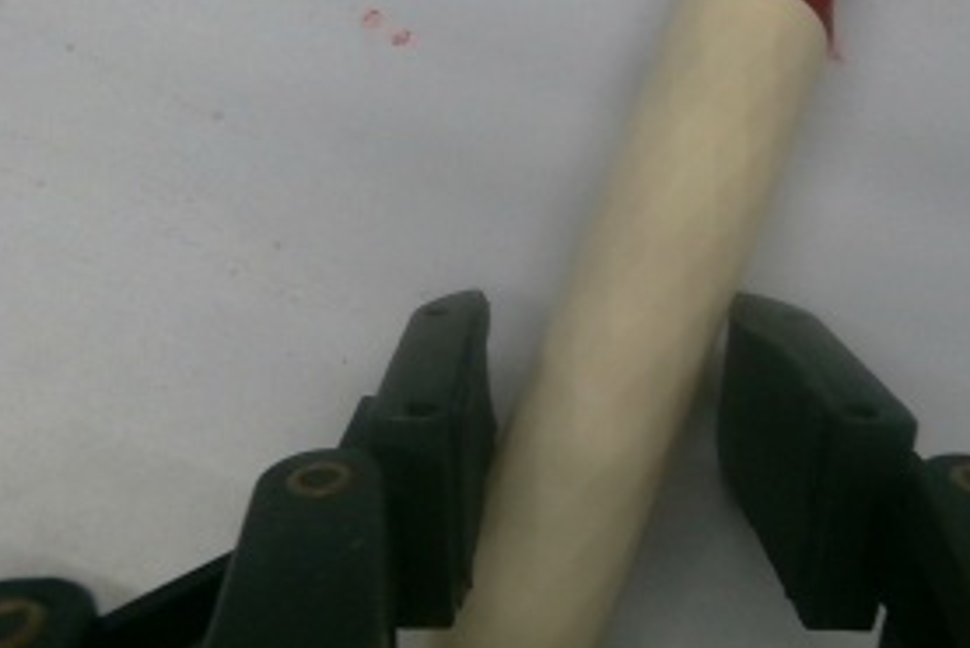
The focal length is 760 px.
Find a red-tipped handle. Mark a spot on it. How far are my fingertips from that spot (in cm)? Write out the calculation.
Where the fingertips would meet: pixel (604, 394), depth ~ 11.2 cm
Red-tipped handle: pixel (681, 180), depth ~ 9.6 cm
Forward = object depth - fingertip depth = 9.6 - 11.2 = -1.6 cm
Right of the fingertips ~ 0.8 cm
Down from the fingertips ~ -2.8 cm
Straight-line distance = sqrt(forward**2 + right**2 + down**2) = sqrt((-1.6)**2 + 0.8**2 + (-2.8)**2) = 3.3 cm
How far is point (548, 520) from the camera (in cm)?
8.3
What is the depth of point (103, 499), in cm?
10.6
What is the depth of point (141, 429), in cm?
10.8
